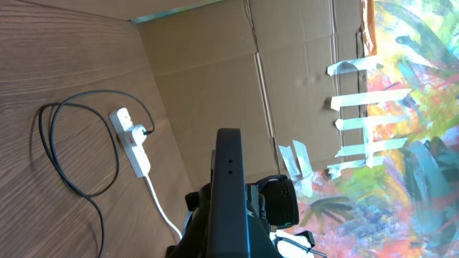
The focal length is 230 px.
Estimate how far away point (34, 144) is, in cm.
38.9
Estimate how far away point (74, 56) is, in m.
0.529
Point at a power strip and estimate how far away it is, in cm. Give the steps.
Position in the image: (126, 129)
Edges: (120, 109), (149, 171)
Apparent size = √((149 - 120)² + (171 - 109)²) = 68 px
Real size ≈ 20.3 cm
Depth = focal length · real size / apparent size = 230 · 20.3 / 68 = 68.7 cm
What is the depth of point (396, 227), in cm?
123.4
